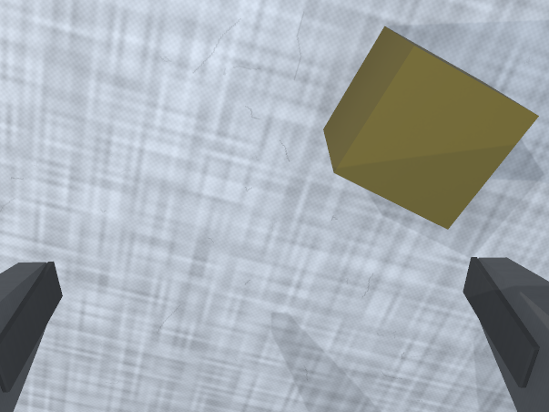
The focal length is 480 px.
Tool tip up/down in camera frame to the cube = up
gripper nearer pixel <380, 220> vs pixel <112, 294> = pixel <380, 220>
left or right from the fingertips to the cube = right
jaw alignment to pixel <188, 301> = left by 0.033 m, down by 0.080 m
